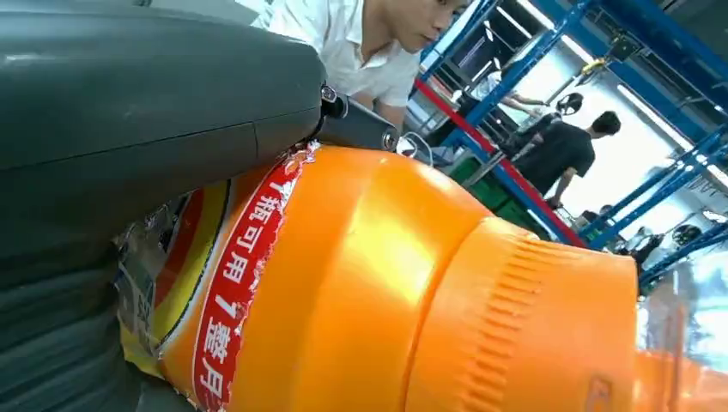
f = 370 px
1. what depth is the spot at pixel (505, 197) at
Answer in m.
2.00
